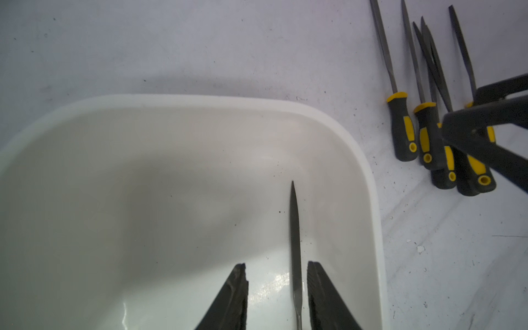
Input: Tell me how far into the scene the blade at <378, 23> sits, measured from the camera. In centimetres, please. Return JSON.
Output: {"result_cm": 19}
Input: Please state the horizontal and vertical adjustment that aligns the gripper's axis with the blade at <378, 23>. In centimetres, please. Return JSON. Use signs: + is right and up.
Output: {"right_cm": 11, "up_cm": 12}
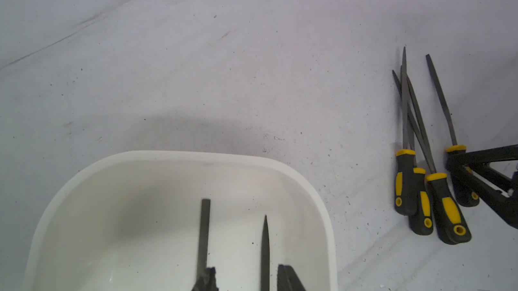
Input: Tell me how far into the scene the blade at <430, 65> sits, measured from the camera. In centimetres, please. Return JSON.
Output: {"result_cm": 26}
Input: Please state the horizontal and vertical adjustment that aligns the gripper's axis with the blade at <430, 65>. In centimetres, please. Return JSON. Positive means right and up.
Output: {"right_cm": 23, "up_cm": 6}
